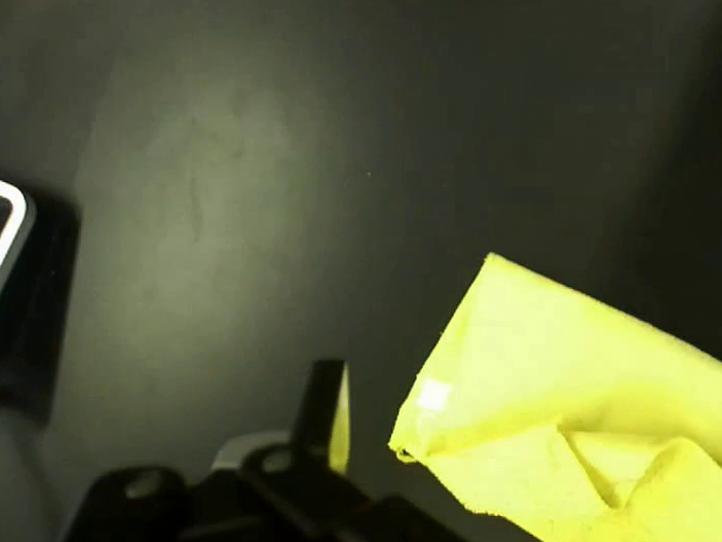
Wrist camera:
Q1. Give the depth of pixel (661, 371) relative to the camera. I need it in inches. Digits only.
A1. 15.8

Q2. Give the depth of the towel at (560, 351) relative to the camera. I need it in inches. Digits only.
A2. 16.5

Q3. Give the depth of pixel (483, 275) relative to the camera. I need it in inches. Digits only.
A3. 17.3

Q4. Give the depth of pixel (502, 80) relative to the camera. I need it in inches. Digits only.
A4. 17.2

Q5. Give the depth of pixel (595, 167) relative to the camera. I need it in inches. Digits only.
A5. 16.5

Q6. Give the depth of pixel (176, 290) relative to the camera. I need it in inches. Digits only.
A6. 20.2

